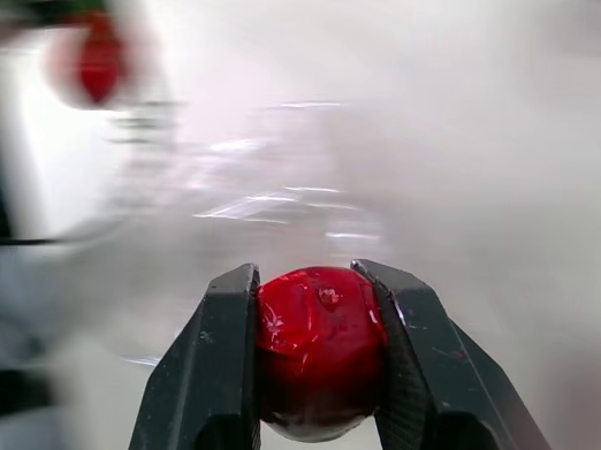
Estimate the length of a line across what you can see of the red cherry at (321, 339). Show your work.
Actual size ≈ 2.9 cm
Opposite edges: (321, 267), (321, 440)
Apparent size = 440 − 267 = 173 px
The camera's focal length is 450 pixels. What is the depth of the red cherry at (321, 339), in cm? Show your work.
Depth = focal length × actual size ÷ apparent size = 450 × 2.9 ÷ 173 = 7.5 cm
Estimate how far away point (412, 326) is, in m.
0.067
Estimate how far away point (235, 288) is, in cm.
7.8
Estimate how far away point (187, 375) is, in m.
0.063
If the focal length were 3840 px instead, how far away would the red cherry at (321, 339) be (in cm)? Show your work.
Depth = focal length × actual size ÷ apparent size = 3840 × 2.9 ÷ 173 = 64.4 cm
